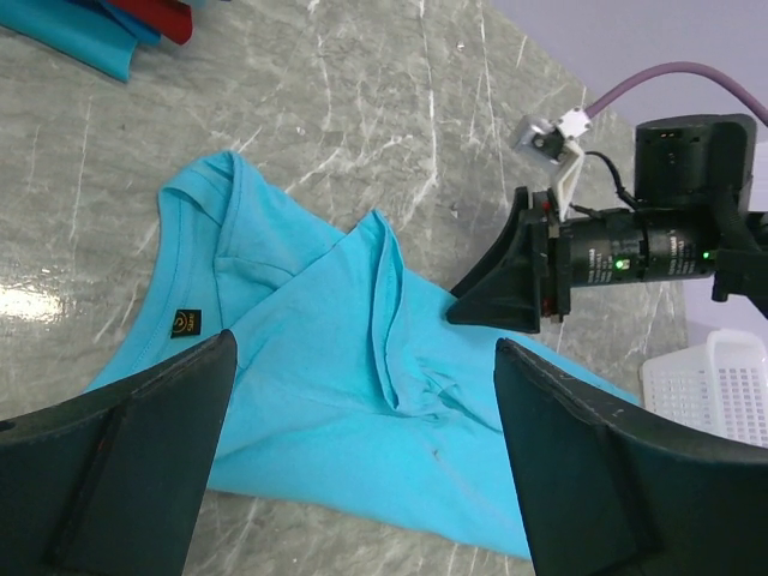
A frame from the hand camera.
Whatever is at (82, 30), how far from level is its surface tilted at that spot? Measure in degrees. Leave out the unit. 17
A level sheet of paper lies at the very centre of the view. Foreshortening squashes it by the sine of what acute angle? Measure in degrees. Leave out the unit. 50
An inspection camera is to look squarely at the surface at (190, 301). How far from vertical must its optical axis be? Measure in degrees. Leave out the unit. 5
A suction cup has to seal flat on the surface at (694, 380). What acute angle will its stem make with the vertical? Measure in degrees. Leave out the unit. 68
